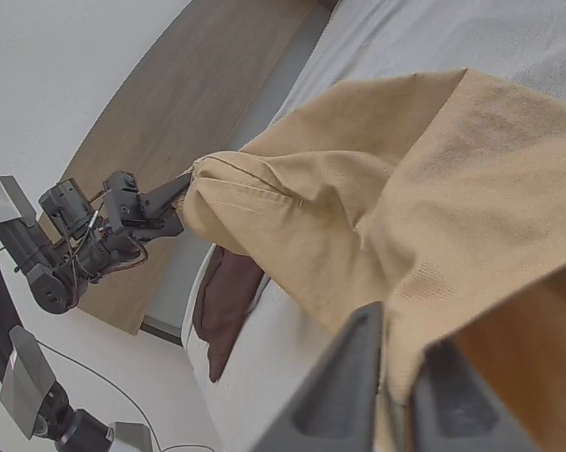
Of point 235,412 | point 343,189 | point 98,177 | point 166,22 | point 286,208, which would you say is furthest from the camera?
point 166,22

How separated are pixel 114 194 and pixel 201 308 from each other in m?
0.366

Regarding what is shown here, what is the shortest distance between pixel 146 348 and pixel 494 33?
1115mm

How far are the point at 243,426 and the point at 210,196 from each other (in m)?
0.311

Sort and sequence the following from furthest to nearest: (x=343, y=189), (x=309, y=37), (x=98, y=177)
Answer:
(x=309, y=37), (x=98, y=177), (x=343, y=189)

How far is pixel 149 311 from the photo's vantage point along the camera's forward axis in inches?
41.55

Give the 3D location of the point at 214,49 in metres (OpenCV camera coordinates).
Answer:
(-0.269, -0.587, 1.090)

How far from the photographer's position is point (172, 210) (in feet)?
1.365

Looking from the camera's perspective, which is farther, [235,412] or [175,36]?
[175,36]

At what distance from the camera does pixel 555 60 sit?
17.6 centimetres

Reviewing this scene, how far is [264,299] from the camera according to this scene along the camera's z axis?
21.40 inches

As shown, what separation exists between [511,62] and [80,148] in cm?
111.8

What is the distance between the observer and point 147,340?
1022 millimetres

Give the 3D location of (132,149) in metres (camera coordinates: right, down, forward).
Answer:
(-0.469, -0.210, 1.024)

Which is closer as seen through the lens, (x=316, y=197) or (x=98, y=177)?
(x=316, y=197)

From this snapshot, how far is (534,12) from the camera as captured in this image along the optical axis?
209 mm

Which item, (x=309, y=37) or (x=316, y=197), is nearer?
(x=316, y=197)

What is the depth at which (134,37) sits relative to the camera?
1.068 meters

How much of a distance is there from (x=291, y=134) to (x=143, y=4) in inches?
45.37

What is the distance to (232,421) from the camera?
478mm

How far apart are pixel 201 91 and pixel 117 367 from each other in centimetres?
84.1

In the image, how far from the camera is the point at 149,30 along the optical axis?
108.5cm

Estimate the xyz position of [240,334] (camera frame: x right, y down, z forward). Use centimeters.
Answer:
(-7.3, 17.6, 57.5)
